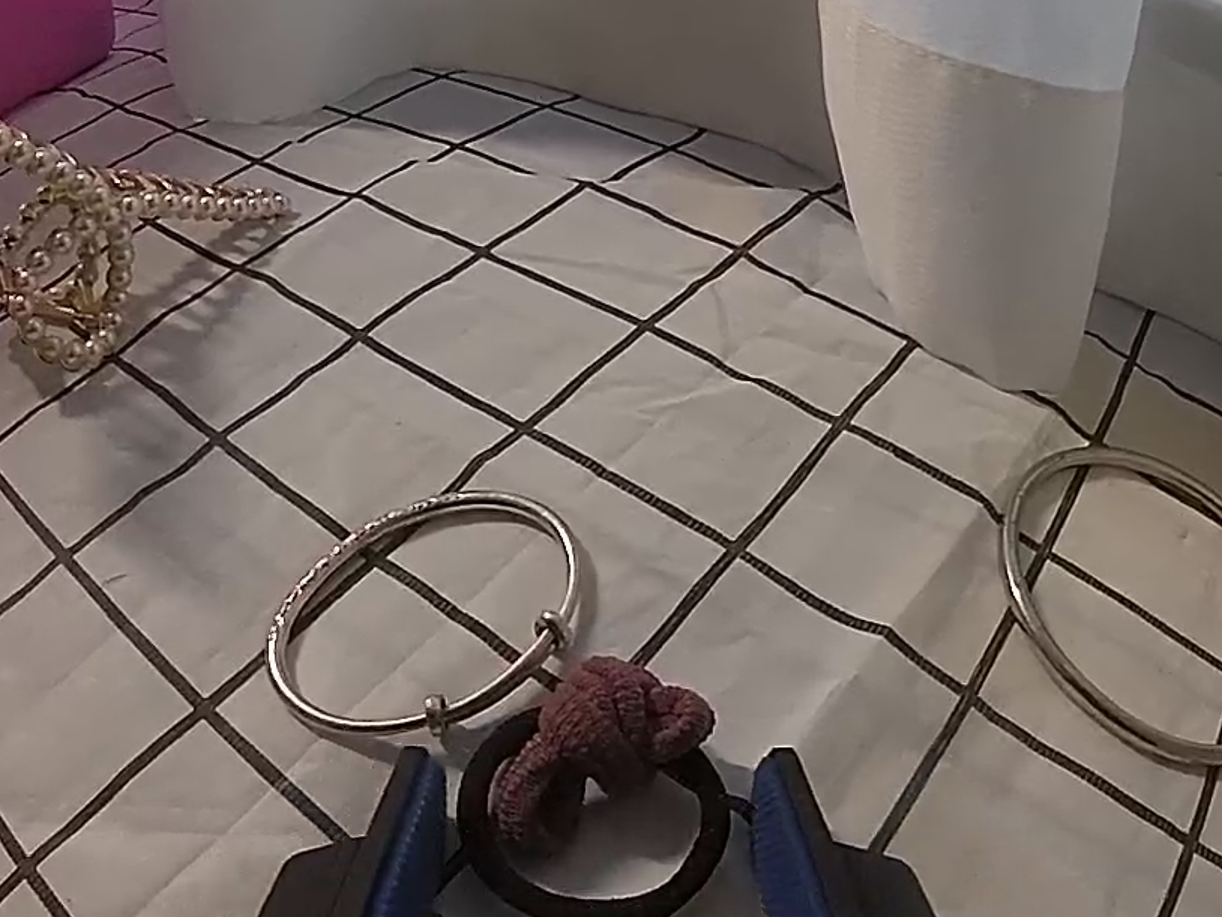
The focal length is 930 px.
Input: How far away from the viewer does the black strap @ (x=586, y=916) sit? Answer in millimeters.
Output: Around 114 millimeters
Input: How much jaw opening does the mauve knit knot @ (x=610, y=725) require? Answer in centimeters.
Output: Around 1.7 centimeters
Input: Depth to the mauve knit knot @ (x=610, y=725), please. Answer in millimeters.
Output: Around 121 millimeters
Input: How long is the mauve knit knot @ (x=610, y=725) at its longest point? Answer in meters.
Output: Around 0.029 meters
